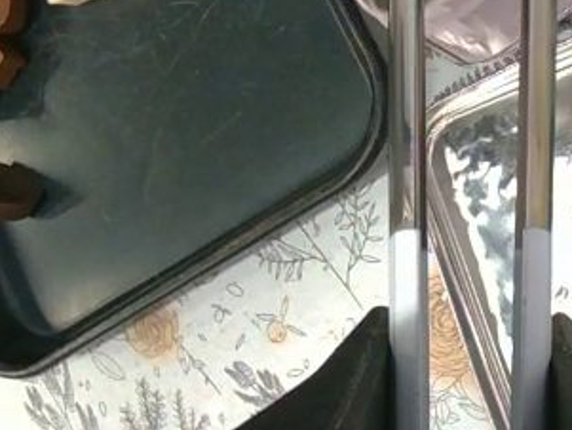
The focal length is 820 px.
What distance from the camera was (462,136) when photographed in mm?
304

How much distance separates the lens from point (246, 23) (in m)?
0.351

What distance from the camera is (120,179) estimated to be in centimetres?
38.9

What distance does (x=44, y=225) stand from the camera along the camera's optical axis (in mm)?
413

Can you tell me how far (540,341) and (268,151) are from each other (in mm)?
247

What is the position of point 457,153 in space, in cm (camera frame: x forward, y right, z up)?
(30.5, 6.5, 2.3)

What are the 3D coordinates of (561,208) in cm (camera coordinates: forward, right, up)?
(28.5, 9.9, 0.2)

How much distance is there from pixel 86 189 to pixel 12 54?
0.069 m

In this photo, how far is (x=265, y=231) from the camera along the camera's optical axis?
1.064ft

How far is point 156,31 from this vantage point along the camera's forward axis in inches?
14.73

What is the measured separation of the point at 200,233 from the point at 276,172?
46mm

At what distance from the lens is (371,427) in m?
0.094

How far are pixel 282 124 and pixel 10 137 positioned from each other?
14.5 centimetres

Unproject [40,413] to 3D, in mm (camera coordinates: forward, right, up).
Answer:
(424, -112, -95)

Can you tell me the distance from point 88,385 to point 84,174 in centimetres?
9.7

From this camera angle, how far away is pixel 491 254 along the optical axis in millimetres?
301

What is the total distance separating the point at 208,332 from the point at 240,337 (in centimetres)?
1.6

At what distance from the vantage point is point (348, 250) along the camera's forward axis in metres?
0.334
